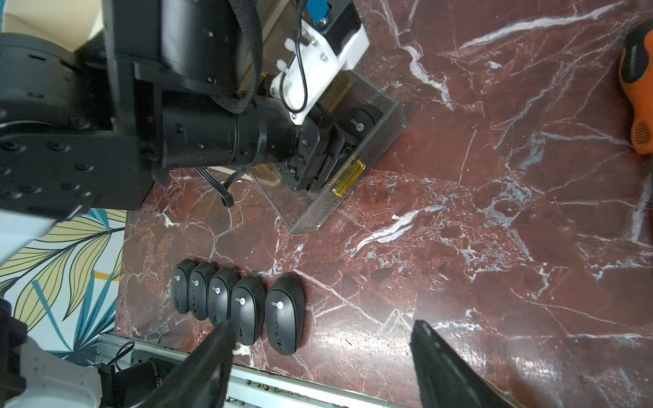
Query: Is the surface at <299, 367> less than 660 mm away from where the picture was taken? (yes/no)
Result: Yes.
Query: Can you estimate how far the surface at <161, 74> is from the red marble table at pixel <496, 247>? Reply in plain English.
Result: I'd say 312 mm.
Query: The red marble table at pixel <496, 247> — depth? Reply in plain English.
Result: Approximately 244 mm.
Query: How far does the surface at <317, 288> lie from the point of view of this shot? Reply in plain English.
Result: The surface at <317, 288> sits about 335 mm away.
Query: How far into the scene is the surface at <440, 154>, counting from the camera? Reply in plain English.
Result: That's 281 mm.
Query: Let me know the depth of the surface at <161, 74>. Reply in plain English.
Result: Close to 124 mm.
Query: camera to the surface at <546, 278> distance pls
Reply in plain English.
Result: That's 224 mm.
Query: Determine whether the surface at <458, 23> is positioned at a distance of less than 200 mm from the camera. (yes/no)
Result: No.
